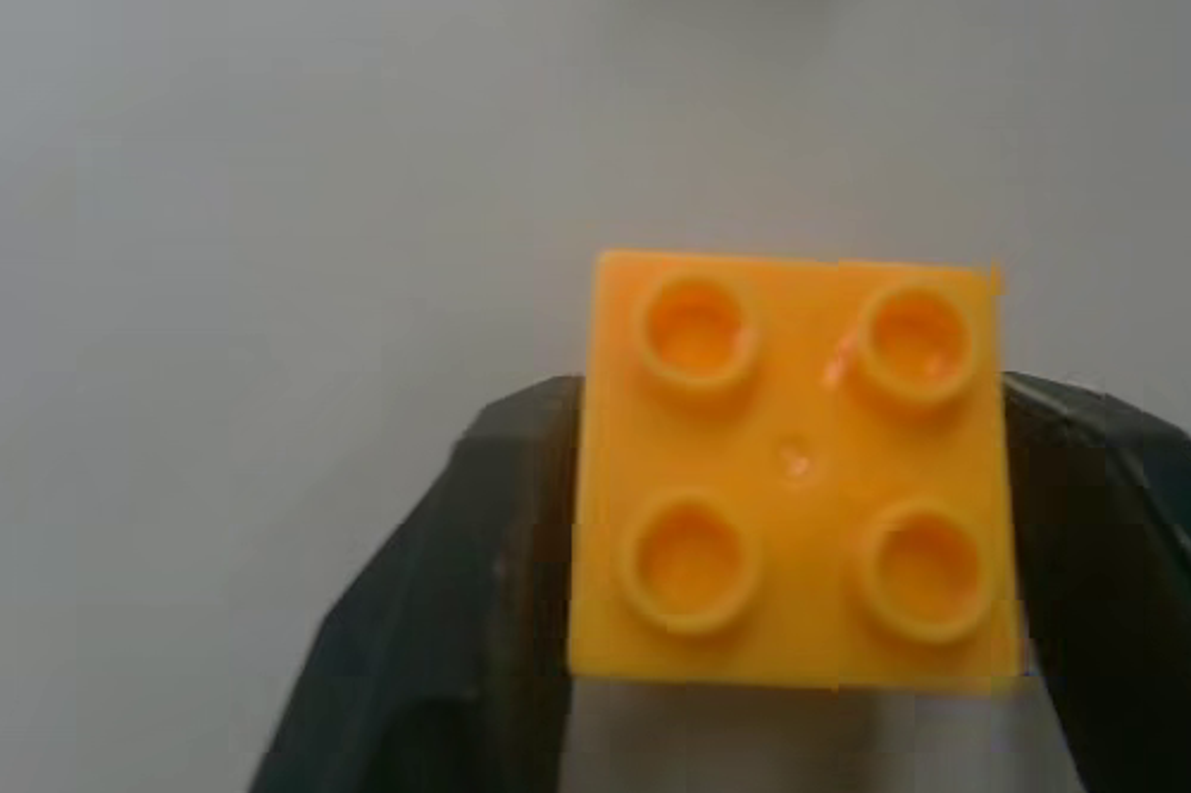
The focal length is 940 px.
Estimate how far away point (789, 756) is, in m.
0.092
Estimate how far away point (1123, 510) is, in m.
0.073
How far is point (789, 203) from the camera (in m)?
0.112
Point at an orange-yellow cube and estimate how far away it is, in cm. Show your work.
Position in the image: (794, 506)
Edge pixels: (579, 463), (1005, 481)
Span in pixels = √((1005 − 579)² + (481 − 463)²) = 426 px
Physical span ≈ 3.5 cm
Depth = focal length × physical span ÷ span in pixels = 940 × 3.5 ÷ 426 = 7.7 cm
